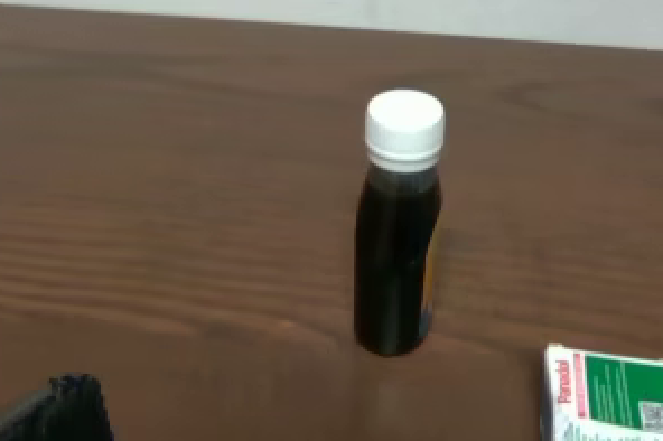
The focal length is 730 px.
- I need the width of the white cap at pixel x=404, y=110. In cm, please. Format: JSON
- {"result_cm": 2.8}
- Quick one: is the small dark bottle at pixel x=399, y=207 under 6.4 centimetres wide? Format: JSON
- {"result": true}
